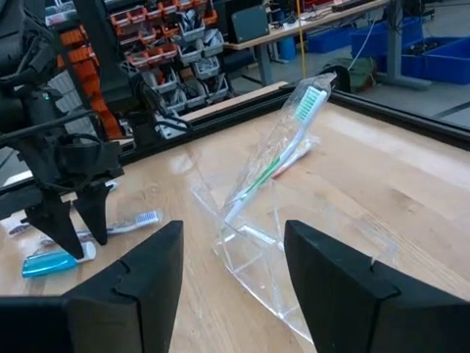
What is the forward (approach-axis) distance from the jaw tips to the small blue bottle at 43,264? Answer: 235 mm
What is the forward (approach-axis) distance from the jaw tips to the white cap at 89,249? Answer: 248 mm
How much up or down, in gripper terms, separates the jaws' aim from the white cap at 89,249? Answer: down 171 mm
